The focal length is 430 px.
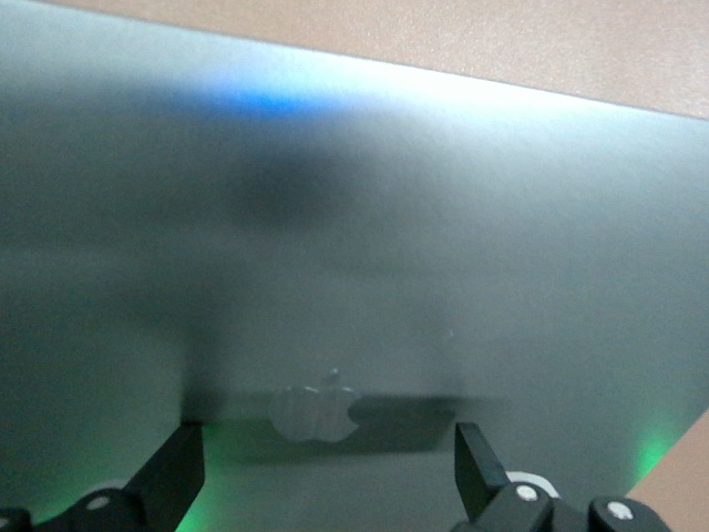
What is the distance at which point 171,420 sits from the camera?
0.516ft

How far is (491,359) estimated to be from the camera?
170 millimetres

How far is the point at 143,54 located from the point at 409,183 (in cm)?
8.8

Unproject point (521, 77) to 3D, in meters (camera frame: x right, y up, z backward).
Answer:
(0.060, 0.071, -0.156)

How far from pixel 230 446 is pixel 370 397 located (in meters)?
0.06

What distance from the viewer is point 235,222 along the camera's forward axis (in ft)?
0.45

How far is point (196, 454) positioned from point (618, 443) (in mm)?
187

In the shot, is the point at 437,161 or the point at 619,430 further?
the point at 619,430

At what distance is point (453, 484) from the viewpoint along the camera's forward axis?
7.54 inches

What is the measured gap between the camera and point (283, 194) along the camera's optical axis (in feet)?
0.45

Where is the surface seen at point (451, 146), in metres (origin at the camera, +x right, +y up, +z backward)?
(0.031, 0.041, -0.142)

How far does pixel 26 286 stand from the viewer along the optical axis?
0.14m

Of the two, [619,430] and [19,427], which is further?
[619,430]

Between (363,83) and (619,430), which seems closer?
(363,83)

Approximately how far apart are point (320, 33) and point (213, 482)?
0.17 m

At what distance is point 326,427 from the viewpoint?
0.551 feet

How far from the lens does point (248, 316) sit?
0.15 m
